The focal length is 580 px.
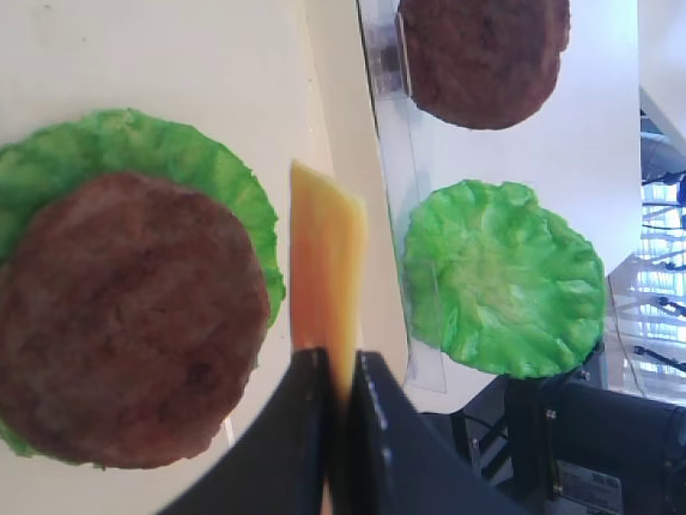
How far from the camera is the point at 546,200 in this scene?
0.482m

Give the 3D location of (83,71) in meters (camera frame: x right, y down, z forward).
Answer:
(-0.090, -0.064, 0.201)

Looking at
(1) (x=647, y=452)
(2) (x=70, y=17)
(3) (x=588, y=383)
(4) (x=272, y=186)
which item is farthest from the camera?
(3) (x=588, y=383)

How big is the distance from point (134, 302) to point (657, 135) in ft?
4.108

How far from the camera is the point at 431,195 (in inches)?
13.00

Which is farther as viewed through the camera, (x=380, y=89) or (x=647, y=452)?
(x=647, y=452)

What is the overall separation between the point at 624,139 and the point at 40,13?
55.9 centimetres

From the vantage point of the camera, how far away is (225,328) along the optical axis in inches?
7.88

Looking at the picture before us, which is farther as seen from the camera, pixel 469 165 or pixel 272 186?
pixel 469 165

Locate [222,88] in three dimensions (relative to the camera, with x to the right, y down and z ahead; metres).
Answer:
(-0.050, -0.070, 0.241)

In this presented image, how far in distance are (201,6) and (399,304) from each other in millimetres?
170

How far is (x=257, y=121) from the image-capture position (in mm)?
256

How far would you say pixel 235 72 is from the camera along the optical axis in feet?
0.804

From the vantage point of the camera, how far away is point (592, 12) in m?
0.511

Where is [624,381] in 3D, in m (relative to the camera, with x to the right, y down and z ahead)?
(1.692, 0.743, 3.608)

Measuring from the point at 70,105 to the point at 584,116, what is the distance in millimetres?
451

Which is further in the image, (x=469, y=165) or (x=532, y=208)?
(x=469, y=165)

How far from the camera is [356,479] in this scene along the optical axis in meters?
0.101

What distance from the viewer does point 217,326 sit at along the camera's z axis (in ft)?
0.649

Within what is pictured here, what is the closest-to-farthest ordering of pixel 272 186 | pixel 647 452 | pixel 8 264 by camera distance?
pixel 8 264 → pixel 272 186 → pixel 647 452

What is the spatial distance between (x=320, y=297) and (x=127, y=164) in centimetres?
10.5

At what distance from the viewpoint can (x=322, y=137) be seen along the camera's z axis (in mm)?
285

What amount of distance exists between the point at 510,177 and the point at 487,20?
178mm
